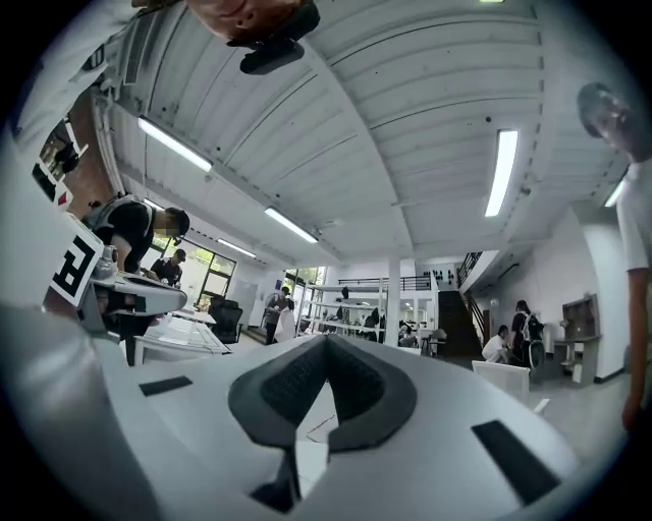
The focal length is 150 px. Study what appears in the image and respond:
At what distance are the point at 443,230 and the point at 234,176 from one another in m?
3.862

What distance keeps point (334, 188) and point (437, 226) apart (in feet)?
6.692

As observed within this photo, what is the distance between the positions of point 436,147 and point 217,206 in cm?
406.1

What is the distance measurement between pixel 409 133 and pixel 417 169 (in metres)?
0.505

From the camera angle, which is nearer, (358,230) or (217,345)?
(217,345)

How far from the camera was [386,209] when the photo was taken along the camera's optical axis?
240.7 cm

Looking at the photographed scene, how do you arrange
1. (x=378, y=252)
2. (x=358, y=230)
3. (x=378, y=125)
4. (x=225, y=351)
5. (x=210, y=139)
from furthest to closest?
(x=378, y=252)
(x=358, y=230)
(x=210, y=139)
(x=378, y=125)
(x=225, y=351)

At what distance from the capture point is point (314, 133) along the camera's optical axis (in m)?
1.452

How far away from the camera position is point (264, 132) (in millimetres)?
1458

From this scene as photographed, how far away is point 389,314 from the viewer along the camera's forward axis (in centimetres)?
300.1

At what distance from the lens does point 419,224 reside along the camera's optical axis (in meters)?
2.598

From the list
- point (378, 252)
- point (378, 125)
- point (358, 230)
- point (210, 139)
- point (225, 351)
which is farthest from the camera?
point (378, 252)

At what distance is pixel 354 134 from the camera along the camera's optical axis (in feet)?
4.600

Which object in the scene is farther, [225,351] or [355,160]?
[355,160]

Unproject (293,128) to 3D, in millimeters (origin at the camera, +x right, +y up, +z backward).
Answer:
(-389, 1482, -1410)

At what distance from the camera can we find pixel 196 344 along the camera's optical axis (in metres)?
0.724

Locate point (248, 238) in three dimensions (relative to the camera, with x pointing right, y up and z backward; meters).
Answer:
(-2.277, 0.594, -4.058)

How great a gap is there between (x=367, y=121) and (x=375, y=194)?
1.086 metres

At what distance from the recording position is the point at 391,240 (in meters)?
3.252

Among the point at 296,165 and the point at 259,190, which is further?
the point at 259,190

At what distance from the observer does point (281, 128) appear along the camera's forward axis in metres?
1.410

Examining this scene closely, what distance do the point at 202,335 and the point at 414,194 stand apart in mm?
2950

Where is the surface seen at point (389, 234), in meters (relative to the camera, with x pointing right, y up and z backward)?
(1.281, 0.523, -3.070)
